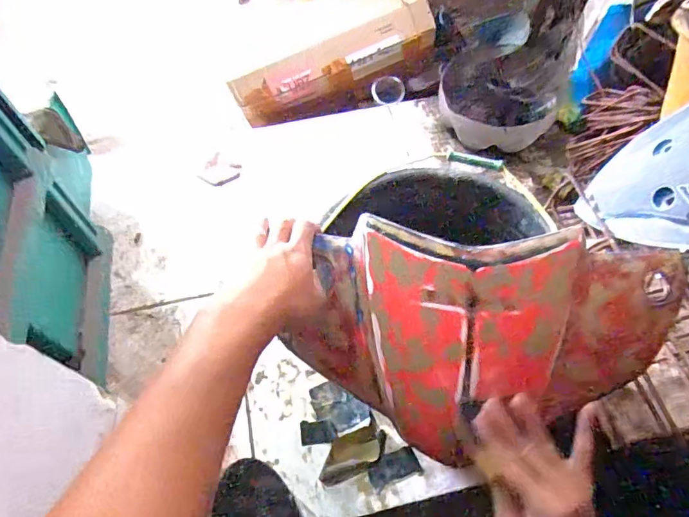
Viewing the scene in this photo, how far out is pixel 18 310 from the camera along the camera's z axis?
23.94 inches

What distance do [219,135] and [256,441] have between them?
2.331 ft

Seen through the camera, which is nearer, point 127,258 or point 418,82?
point 127,258

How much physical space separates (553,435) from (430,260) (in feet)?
0.610

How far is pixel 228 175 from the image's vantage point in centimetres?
98.7

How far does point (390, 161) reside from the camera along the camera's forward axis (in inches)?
40.15

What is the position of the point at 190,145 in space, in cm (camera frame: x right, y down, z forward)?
(-35.1, -25.8, 107.0)

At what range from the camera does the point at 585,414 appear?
0.416 m

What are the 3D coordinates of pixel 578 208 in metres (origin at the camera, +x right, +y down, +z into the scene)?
(0.350, -0.074, 0.701)

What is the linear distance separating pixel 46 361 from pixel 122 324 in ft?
1.699

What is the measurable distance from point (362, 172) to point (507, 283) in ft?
2.171

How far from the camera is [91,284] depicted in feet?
2.598

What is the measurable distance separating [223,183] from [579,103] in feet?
2.376

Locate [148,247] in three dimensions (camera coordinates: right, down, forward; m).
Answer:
(-0.382, -0.021, 0.916)

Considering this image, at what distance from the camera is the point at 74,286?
29.09 inches

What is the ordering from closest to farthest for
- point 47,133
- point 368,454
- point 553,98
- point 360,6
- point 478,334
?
point 478,334 < point 368,454 < point 47,133 < point 553,98 < point 360,6

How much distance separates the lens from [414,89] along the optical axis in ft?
3.548

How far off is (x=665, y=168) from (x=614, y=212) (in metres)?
0.079

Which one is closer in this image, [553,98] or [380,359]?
[380,359]

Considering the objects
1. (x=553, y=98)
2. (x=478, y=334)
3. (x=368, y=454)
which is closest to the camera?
(x=478, y=334)

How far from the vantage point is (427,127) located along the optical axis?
3.495 ft

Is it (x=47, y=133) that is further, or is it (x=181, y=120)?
(x=181, y=120)

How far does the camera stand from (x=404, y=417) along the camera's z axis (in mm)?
417
